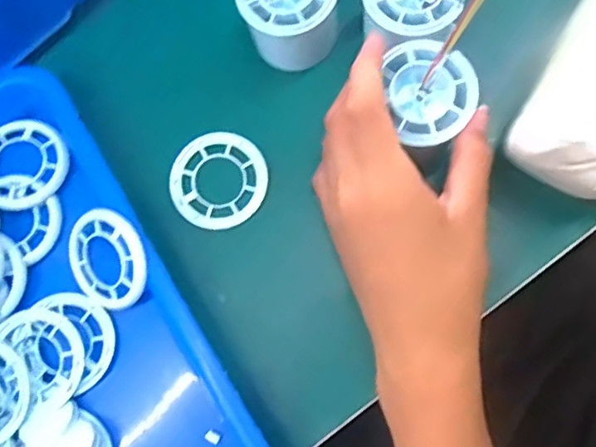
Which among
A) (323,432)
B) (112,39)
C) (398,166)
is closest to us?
(398,166)

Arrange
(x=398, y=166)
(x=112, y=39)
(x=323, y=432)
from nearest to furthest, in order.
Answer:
(x=398, y=166)
(x=323, y=432)
(x=112, y=39)

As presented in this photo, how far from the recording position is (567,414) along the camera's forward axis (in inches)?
16.49

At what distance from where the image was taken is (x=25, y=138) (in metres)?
0.359

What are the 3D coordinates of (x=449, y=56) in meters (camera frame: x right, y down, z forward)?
(0.078, -0.086, 0.299)

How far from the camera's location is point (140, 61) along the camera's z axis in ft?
1.344

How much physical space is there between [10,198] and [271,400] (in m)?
0.195

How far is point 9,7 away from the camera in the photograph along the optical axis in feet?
1.107

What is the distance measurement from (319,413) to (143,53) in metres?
0.271

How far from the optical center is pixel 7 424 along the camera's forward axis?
1.044ft

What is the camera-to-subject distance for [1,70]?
0.353 metres

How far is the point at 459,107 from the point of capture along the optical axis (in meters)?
0.295

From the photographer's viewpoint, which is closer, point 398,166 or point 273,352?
point 398,166

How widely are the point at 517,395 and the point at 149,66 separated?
0.360m

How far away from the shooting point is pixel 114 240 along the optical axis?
0.318 meters

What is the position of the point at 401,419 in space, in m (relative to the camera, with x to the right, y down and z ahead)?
(0.051, 0.097, 0.288)

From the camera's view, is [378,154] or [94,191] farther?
[94,191]

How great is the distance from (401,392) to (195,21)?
1.006 ft

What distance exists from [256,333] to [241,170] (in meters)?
0.097

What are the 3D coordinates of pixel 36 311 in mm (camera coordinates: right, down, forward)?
(-149, 50, 330)

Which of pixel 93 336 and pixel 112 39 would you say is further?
pixel 112 39

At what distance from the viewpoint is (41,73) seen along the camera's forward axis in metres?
0.345

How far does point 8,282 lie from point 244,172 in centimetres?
15.2
